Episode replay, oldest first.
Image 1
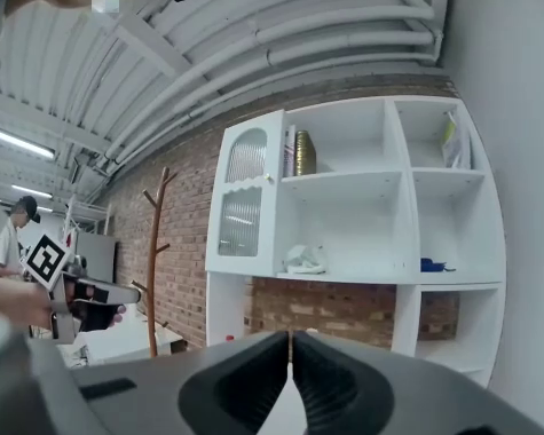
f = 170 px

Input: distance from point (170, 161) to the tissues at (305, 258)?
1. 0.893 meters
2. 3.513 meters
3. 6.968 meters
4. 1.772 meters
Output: 4. 1.772 meters
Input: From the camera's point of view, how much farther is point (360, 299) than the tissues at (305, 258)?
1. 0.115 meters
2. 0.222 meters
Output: 1. 0.115 meters
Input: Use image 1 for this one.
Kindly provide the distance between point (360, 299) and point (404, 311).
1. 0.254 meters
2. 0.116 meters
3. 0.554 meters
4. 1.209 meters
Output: 1. 0.254 meters
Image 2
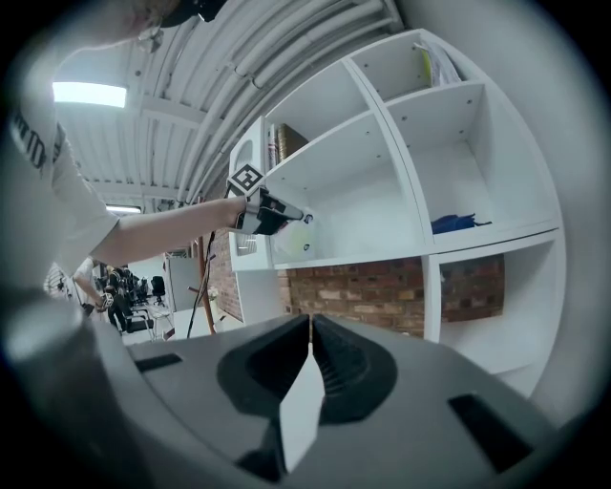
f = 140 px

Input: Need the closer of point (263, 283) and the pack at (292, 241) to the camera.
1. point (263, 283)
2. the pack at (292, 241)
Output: 2. the pack at (292, 241)
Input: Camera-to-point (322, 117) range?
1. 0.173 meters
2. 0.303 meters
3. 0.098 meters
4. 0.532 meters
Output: 4. 0.532 meters
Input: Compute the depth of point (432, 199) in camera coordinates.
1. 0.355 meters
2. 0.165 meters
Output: 1. 0.355 meters
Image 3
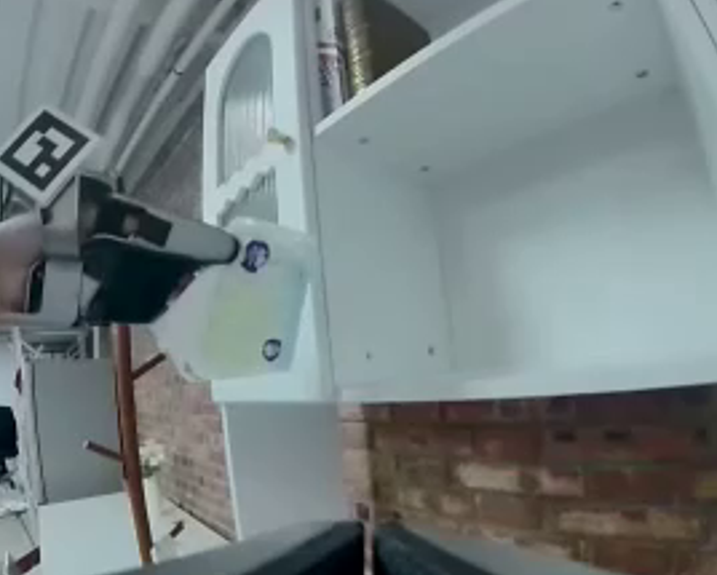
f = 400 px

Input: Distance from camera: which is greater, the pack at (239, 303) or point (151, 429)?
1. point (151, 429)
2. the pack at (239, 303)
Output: 1. point (151, 429)
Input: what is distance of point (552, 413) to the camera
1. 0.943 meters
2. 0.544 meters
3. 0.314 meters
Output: 2. 0.544 meters
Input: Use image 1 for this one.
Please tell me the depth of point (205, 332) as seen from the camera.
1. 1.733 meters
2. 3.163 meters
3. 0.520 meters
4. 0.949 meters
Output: 4. 0.949 meters
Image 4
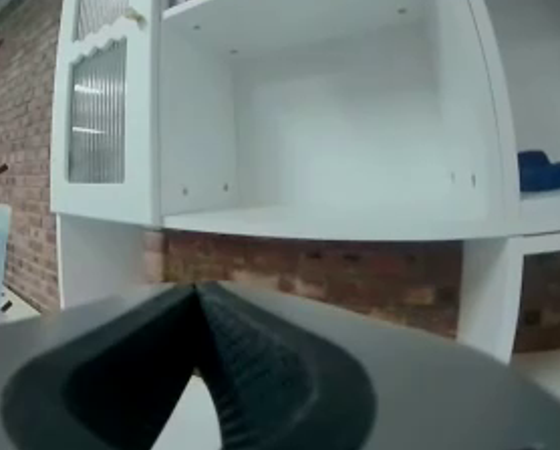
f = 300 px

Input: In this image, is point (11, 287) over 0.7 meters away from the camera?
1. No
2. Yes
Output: 2. Yes
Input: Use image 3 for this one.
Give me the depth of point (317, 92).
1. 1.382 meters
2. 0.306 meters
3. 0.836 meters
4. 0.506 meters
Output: 4. 0.506 meters
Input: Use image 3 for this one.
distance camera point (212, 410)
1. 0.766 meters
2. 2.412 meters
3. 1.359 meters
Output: 3. 1.359 meters
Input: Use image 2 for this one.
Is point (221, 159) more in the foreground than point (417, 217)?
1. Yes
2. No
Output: 2. No
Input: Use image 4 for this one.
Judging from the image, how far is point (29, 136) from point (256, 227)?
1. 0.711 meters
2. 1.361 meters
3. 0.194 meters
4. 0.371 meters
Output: 2. 1.361 meters
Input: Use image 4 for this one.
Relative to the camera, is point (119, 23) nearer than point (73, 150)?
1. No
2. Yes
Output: 2. Yes
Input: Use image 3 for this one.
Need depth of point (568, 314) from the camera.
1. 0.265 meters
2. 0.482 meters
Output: 2. 0.482 meters
